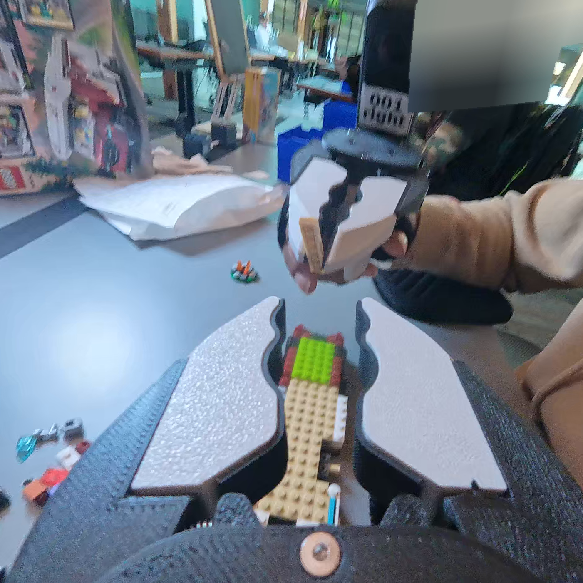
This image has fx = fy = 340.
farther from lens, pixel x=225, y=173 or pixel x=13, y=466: Pixel x=225, y=173.
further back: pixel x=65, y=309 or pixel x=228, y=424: Pixel x=65, y=309.
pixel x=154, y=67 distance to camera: 126.5 inches.
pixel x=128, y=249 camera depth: 17.4 inches.
